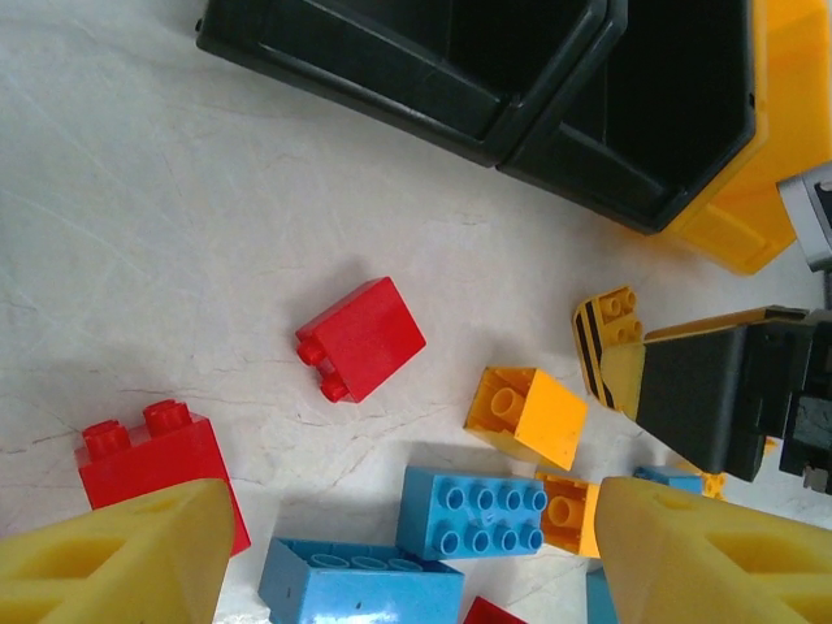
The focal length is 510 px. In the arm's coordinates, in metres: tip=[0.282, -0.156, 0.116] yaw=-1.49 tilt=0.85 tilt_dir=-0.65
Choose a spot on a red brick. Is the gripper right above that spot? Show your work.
Red brick: at (155, 458)
Going straight down, the gripper lands at: (234, 451)
Gap right in the picture ≈ -0.029 m
Gap up in the picture ≈ 0.003 m
Picture right, in the arm's axes = (cos(yaw), sin(yaw)) = (cos(-1.49), sin(-1.49)) = (0.081, -0.997)
Picture up, in the arm's axes = (-sin(yaw), cos(yaw)) = (0.997, 0.081)
Move = gap right × picture right + gap up × picture up = -0.029 × (0.081, -0.997) + 0.003 × (0.997, 0.081) = (0.001, 0.029) m
Goal = tip + move = (0.282, -0.156) + (0.001, 0.029) = (0.283, -0.127) m
Length of the move = √(0.001² + 0.029²) = 0.029 m
Lined up (within 0.02 m)? 0.029 ≥ 0.02, so no
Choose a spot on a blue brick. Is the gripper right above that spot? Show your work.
Blue brick: at (471, 510)
Going straight down, the gripper lands at: (234, 451)
Gap right in the picture ≈ 0.088 m
Gap up in the picture ≈ -0.027 m
Picture right, in the arm's axes = (cos(yaw), sin(yaw)) = (cos(-1.49), sin(-1.49)) = (0.081, -0.997)
Picture up, in the arm's axes = (-sin(yaw), cos(yaw)) = (0.997, 0.081)
Move = gap right × picture right + gap up × picture up = 0.088 × (0.081, -0.997) + (-0.027) × (0.997, 0.081) = (-0.020, -0.090) m
Goal = tip + move = (0.282, -0.156) + (-0.020, -0.090) = (0.262, -0.246) m
Length of the move = √((-0.020)² + (-0.090)²) = 0.092 m
Lined up (within 0.02 m)? 0.092 ≥ 0.02, so no
